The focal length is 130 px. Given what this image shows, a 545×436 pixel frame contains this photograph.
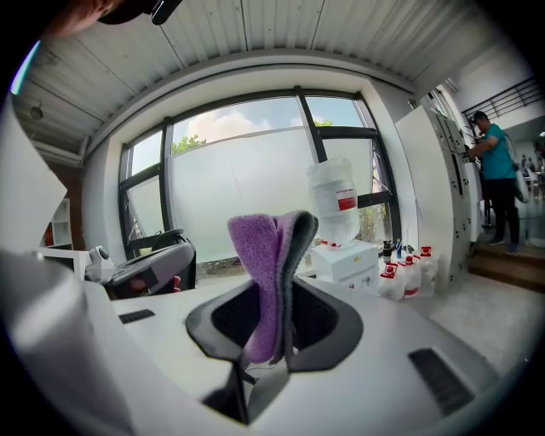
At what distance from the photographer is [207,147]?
4.015 feet

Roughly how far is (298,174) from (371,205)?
935 millimetres

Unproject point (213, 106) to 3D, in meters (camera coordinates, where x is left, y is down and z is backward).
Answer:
(0.742, -1.310, -1.194)

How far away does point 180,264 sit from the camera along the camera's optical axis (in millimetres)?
152

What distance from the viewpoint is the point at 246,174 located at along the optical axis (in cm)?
123.5

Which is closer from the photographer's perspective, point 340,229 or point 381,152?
point 340,229

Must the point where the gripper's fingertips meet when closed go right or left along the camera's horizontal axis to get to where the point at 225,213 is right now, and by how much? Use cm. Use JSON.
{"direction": "left", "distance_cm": 48.6}

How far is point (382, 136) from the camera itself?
44.87 inches

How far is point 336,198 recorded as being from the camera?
0.59 meters

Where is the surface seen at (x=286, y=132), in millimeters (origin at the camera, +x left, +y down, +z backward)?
(-128, -874, -1237)

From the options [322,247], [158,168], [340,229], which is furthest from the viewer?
[158,168]

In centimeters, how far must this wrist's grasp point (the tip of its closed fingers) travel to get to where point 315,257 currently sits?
70.8

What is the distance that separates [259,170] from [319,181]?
2.538ft

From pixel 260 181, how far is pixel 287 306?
4.020 feet

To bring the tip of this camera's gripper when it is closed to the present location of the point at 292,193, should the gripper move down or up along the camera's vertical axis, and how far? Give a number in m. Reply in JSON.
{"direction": "up", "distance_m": 0.253}

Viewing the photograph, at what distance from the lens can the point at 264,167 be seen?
123.7 centimetres

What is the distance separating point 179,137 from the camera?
3.995 ft

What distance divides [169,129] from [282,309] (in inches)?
80.37

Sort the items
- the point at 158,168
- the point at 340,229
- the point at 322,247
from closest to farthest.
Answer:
the point at 340,229
the point at 322,247
the point at 158,168

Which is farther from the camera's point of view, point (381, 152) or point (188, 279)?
point (381, 152)

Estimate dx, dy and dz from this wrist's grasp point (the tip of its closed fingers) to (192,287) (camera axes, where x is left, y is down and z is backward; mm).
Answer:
(534, 430, -583)

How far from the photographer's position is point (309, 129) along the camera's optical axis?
46.03 inches

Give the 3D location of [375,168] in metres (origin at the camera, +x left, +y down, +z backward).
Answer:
(-1.241, -0.561, -1.283)

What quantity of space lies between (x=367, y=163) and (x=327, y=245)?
4.177ft

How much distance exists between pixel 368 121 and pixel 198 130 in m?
2.13

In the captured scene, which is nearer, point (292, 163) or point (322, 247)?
point (322, 247)

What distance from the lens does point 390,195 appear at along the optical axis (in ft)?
4.03
